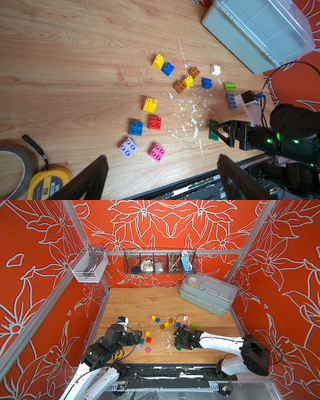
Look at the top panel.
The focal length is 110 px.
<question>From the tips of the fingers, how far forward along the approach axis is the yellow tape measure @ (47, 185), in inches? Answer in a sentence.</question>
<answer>That'd be 1.9 inches.</answer>
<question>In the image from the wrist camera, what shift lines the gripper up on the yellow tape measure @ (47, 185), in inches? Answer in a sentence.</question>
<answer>Adjust 8.0 inches to the left and 5.2 inches down.</answer>
